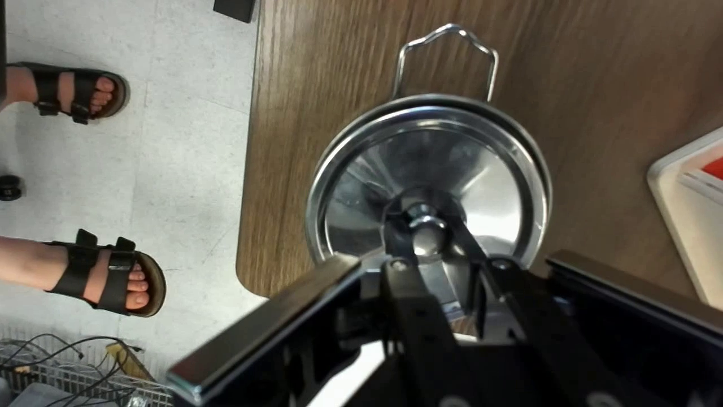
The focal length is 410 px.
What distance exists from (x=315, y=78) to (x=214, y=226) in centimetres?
85.2

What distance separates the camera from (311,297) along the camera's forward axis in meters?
0.11

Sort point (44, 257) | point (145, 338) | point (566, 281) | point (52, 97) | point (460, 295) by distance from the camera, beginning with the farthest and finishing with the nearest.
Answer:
point (145, 338), point (52, 97), point (44, 257), point (460, 295), point (566, 281)

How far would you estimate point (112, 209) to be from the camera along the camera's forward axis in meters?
0.95

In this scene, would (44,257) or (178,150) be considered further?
(178,150)

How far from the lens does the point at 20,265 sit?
0.59 metres

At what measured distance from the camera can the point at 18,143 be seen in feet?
2.97

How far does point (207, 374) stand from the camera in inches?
3.26

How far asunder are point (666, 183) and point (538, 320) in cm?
12.9

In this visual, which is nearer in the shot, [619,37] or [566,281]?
[566,281]

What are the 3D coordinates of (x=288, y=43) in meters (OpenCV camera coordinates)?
(-0.030, -0.065, 0.168)

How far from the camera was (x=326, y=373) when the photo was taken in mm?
113

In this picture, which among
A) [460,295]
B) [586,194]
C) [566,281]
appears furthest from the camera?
[586,194]

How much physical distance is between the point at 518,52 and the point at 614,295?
0.10m

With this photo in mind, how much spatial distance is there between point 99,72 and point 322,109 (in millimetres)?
838

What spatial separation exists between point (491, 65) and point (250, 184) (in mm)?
119

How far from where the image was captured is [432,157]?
15.7 centimetres

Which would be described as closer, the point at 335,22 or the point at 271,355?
the point at 271,355

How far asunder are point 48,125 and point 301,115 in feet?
3.15

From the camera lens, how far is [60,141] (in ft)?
2.94

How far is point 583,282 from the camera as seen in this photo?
116mm

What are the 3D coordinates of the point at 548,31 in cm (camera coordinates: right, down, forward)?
(7.3, -6.8, 16.2)

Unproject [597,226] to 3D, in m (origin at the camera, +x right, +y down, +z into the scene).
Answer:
(0.113, 0.011, 0.198)
